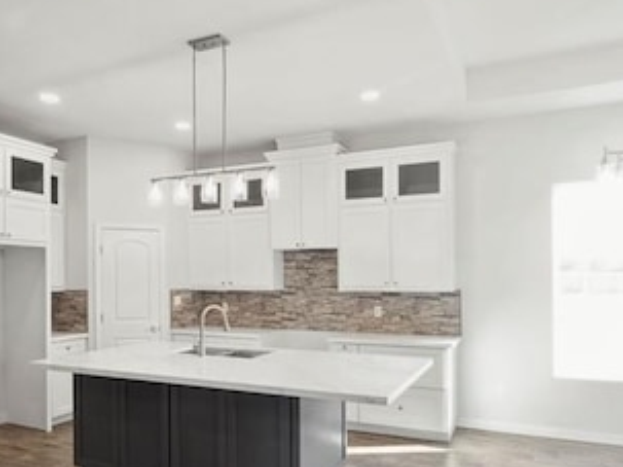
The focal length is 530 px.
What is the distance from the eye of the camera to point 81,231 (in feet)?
17.5

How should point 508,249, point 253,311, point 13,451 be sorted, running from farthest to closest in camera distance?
1. point 253,311
2. point 508,249
3. point 13,451

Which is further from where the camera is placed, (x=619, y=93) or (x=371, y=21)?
(x=619, y=93)

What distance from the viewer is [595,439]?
4487 millimetres

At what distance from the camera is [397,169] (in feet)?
16.9

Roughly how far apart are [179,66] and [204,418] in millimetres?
2386

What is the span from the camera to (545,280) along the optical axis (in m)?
4.79

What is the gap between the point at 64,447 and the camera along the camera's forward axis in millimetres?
4255

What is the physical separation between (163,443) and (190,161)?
3.88m

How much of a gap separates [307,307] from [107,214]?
2293mm

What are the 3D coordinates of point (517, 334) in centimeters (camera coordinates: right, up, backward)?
(185, -95, -485)

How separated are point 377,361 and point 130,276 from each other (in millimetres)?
3281

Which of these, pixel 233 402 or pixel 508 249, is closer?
pixel 233 402

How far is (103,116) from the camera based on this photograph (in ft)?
16.1

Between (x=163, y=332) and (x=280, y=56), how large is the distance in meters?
3.35

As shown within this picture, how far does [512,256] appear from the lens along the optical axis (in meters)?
4.93

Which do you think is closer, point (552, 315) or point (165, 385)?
point (165, 385)

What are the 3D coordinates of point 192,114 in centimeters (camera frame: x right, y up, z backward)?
(-108, 102, -490)

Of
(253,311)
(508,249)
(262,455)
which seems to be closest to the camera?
(262,455)

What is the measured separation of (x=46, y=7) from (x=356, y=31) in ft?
5.69

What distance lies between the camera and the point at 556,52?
4280 mm

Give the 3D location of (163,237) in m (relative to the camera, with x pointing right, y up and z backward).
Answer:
(-1.67, -0.08, -5.92)

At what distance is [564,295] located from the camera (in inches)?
191
